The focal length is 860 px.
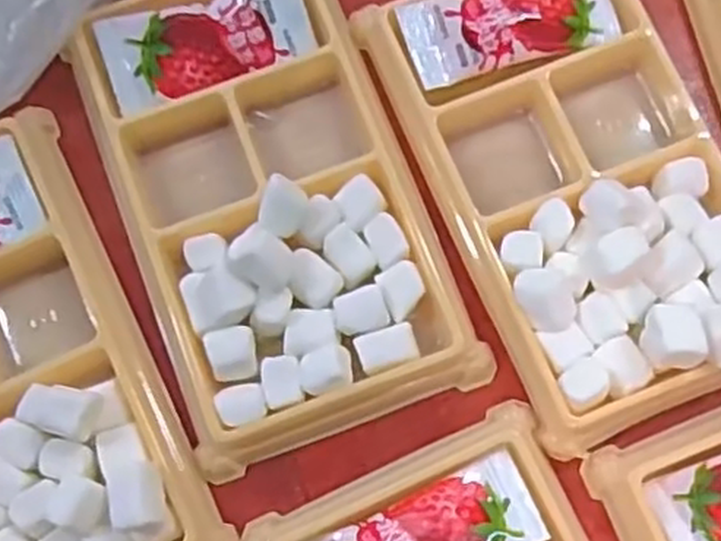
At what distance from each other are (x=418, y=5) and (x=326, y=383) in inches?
4.24

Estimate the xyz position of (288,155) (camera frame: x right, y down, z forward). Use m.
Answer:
(-0.020, -0.031, 0.245)

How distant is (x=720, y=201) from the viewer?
22.7 cm

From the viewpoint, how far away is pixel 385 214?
0.230m

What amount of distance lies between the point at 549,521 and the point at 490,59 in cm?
12.5

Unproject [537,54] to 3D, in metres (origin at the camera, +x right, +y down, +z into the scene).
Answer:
(0.049, -0.059, 0.244)

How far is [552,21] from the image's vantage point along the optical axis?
0.796 ft

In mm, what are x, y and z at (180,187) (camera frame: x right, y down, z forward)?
(-50, -22, 247)

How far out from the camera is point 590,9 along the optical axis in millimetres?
247

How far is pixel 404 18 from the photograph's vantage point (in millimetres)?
244

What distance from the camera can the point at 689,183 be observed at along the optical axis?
0.750 feet

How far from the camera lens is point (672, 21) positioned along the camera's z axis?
10.09 inches

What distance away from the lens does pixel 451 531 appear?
20.2 centimetres

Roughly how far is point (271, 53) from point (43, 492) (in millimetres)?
132

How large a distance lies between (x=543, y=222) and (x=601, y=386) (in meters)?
0.045

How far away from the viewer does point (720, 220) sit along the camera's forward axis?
0.739 ft
